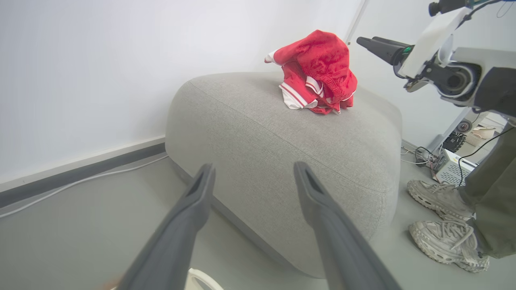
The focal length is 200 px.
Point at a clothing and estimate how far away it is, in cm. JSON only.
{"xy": [319, 69], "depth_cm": 43.0}
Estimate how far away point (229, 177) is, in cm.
43.5
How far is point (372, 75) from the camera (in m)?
1.546
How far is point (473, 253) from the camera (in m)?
0.619
